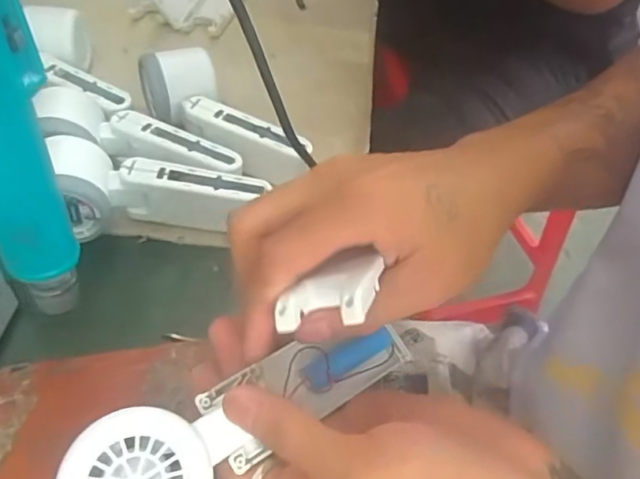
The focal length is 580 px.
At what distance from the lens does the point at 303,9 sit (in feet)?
2.068

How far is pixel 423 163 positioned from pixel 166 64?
0.274 m

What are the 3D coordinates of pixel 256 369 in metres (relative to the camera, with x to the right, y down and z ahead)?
(-0.030, 0.061, 0.272)

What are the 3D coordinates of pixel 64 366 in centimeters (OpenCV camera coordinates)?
(-13.6, 6.8, 30.9)

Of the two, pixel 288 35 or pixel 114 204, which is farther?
pixel 288 35

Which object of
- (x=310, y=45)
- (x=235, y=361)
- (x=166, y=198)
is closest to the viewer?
(x=235, y=361)

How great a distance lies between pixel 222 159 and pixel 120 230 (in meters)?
0.089

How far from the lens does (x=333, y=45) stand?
584 mm

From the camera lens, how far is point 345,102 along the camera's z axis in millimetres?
531

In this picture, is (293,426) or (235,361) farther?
(235,361)

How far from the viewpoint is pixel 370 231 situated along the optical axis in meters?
0.247

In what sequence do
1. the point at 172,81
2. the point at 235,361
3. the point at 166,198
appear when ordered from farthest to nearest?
the point at 172,81
the point at 166,198
the point at 235,361

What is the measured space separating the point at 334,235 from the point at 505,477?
0.374 feet

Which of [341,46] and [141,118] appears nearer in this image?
[141,118]

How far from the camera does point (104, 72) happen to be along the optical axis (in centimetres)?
55.4

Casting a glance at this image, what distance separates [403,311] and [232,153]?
21.1 centimetres

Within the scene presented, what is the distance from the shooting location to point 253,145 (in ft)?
1.411

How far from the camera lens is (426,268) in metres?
0.260

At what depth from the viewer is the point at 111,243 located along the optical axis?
0.408m

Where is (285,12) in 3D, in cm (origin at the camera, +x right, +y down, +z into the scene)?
(-3.7, -24.2, 62.1)

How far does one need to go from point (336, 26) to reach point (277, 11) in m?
0.067

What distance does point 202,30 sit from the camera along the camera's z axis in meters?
0.584

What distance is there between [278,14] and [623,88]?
0.368 m
